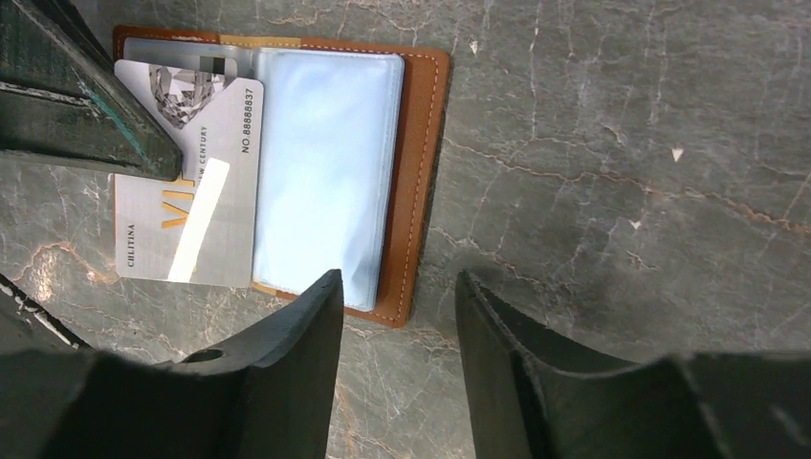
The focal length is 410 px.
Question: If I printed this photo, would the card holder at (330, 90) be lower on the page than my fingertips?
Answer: no

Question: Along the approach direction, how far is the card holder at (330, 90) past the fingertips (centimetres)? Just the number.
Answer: 5.4

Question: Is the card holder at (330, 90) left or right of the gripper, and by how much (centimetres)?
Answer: 2.5 left

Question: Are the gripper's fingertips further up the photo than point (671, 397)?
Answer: yes

